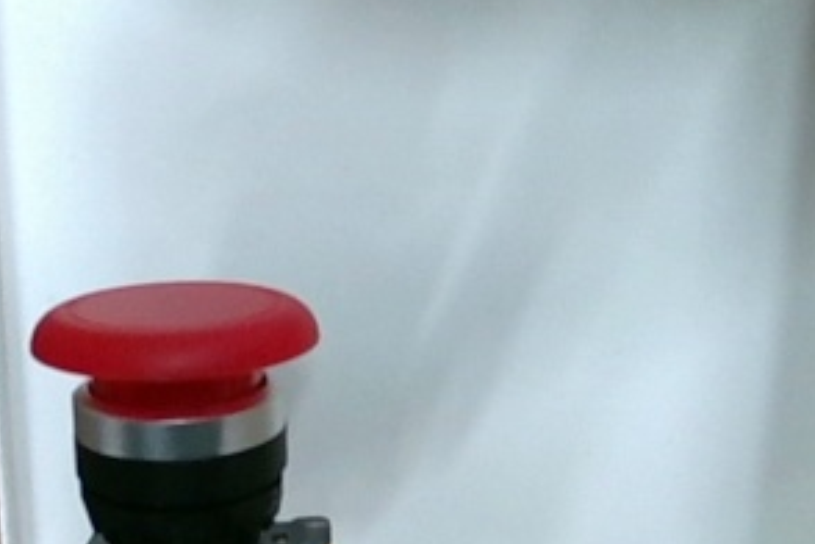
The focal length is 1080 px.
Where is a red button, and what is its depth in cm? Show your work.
Pixel: (173, 331)
Edge pixels: (31, 348), (309, 348)
Apparent size = 309 - 31 = 278 px
Physical size ~ 3.9 cm
Distance = focal length * physical size / apparent size = 1080 * 3.9 / 278 = 15.2 cm
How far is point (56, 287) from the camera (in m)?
0.197
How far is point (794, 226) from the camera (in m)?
0.189
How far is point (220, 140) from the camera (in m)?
0.192
